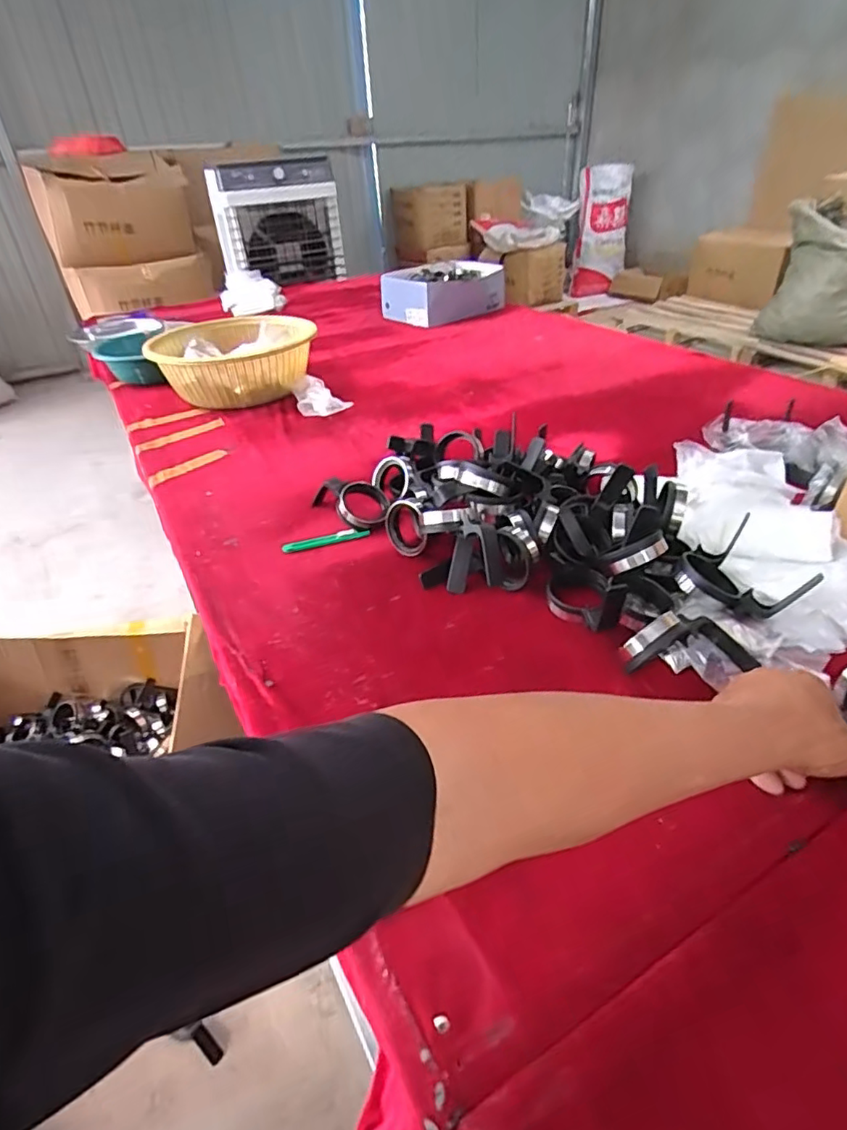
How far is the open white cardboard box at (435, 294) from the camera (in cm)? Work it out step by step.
Edge pixels: (380, 305), (505, 283)
Actual size ~ 39.4 cm
Size in the image = sqrt((505 - 380)**2 + (305 - 283)**2) = 127 px
Focal length ~ 580 px
Depth = focal length * actual size / size in the image = 580 * 39.4 / 127 = 179.9 cm
